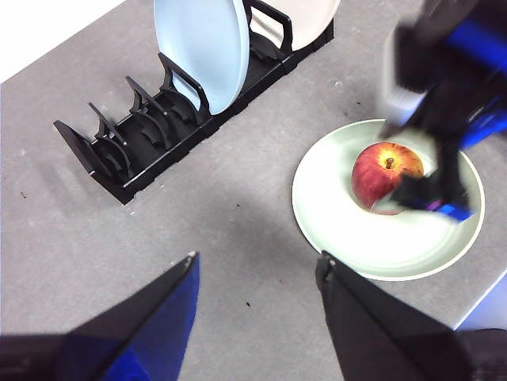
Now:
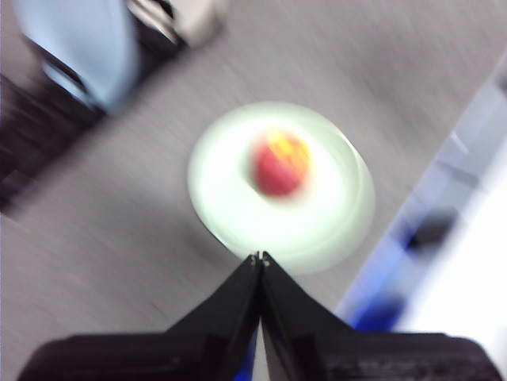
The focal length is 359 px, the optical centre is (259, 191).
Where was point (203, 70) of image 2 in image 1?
[308, 77]
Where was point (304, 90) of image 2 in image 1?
hidden
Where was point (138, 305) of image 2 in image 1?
[232, 301]
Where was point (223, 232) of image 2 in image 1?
[319, 240]
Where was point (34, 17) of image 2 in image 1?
[160, 29]
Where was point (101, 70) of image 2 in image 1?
[214, 77]
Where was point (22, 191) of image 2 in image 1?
[140, 185]
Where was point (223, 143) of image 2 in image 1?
[324, 150]
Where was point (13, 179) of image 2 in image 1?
[134, 174]
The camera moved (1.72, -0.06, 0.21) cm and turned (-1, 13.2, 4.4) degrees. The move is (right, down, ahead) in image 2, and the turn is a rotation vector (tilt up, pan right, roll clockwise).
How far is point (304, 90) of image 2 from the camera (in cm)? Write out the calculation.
Match in image 1: hidden, so can't triangulate
Depth: about 51.2 cm
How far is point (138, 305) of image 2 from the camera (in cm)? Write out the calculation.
Match in image 1: (232, 301)
Lens distortion: small
Corrected for the turn = (232, 301) rotated by (1, -13.2, -4.4) degrees = (155, 304)
Shift in x = 155 - 138 = 17 px
Pixels from centre = 155 - 259 = -104 px
Depth = (focal length * move right - pixels from centre * move ahead) / shift = (359 * 1.72 - (-104) * 0.21) / 17 = (617.48 - (-21.84)) / 17 = 639.32 / 17 = 37.6 cm
